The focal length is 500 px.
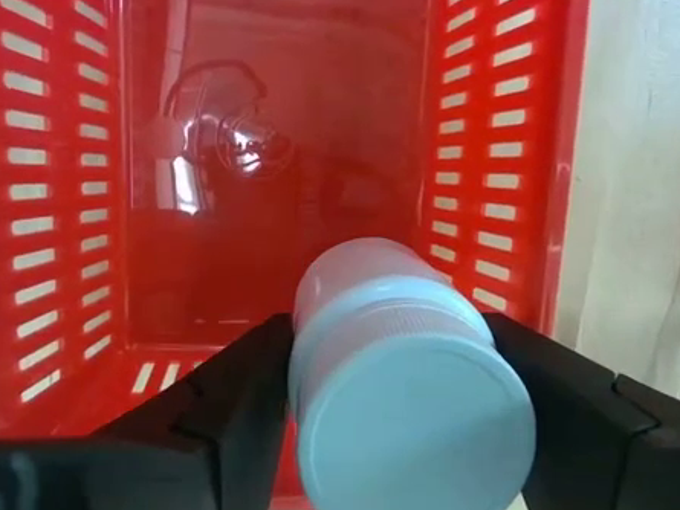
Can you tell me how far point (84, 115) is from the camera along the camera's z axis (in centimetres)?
12.1

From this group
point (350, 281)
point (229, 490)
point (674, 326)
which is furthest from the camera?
point (674, 326)

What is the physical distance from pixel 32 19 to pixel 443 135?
0.332ft

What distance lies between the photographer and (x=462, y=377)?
0.222 feet

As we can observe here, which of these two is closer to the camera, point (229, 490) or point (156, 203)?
point (229, 490)

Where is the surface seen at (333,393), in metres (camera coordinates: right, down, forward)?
(-0.001, 0.018, 0.066)

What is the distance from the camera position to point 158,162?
0.457 ft

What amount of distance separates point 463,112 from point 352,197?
0.039 meters

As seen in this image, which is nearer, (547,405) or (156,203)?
(547,405)

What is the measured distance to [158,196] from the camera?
0.141m

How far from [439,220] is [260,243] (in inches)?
2.05

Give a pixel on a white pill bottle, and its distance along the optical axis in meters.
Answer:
[402,396], 0.067 meters

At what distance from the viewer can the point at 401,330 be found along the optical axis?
6.8cm

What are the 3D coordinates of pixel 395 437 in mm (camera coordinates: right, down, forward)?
(7, 25, 67)

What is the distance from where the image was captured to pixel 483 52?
0.124 metres

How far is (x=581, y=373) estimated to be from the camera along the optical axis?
74 millimetres

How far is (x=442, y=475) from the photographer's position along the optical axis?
0.069 m

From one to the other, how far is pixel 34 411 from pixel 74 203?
4.7 cm
